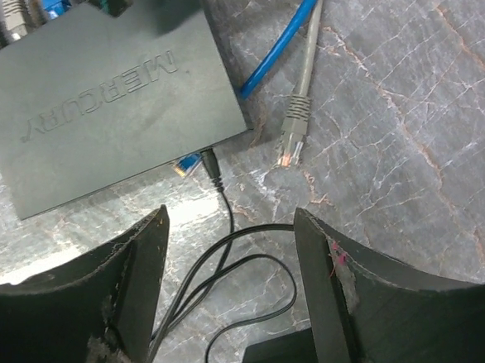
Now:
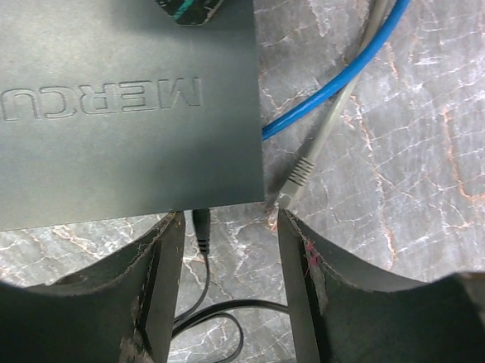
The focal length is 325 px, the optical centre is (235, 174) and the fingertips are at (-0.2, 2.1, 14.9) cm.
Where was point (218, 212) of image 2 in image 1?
[241, 164]
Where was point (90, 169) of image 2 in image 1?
[118, 141]
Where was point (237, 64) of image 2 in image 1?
[193, 28]
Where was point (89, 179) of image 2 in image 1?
[120, 147]
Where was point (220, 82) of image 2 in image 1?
[187, 47]
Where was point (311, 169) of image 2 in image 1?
[304, 102]
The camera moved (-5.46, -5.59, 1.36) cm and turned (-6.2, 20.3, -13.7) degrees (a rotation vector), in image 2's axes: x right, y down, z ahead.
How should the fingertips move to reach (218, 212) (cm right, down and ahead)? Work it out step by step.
In image 1: (241, 164)
Lens distortion: small
Corrected for the turn = (241, 164) rotated by (6.2, -20.3, 13.7) degrees = (129, 114)
Parallax in y = 114 - 212 = -98 px
Pixels from centre = 114 - 174 = -60 px
Depth = (focal length * move down - pixels from centre * move ahead) / parallax = (325 * (-5.59) - (-60) * 1.36) / (-98) = (-1816.75 - (-81.6)) / (-98) = -1735.15 / (-98) = 17.7 cm
Right of the camera = (x - centre x) * depth / focal length = (218 - 235) * 17.7 / 325 = -0.9 cm
Down from the camera = (y - centre y) * depth / focal length = (212 - 174) * 17.7 / 325 = 2.1 cm
Offset = (right, down, depth) - fingertips = (-0.9, 2.1, 17.7) - (-0.2, 2.1, 14.9) = (-0.7, 0.0, 2.8) cm
Would closing now pinch that exact spot? no
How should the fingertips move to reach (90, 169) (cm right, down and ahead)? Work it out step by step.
In image 1: (118, 141)
Lens distortion: small
Corrected for the turn = (118, 141) rotated by (6.2, -20.3, 13.7) degrees = (-23, 43)
Parallax in y = 43 - 169 = -126 px
Pixels from centre = 43 - 174 = -131 px
Depth = (focal length * move down - pixels from centre * move ahead) / parallax = (325 * (-5.59) - (-131) * 1.36) / (-126) = (-1816.75 - (-178.16)) / (-126) = -1638.59 / (-126) = 13.0 cm
Right of the camera = (x - centre x) * depth / focal length = (90 - 235) * 13.0 / 325 = -5.8 cm
Down from the camera = (y - centre y) * depth / focal length = (169 - 174) * 13.0 / 325 = -0.2 cm
Offset = (right, down, depth) - fingertips = (-5.8, -0.2, 13.0) - (-0.2, 2.1, 14.9) = (-5.6, -2.3, -1.9) cm
Would closing now pinch that exact spot? no
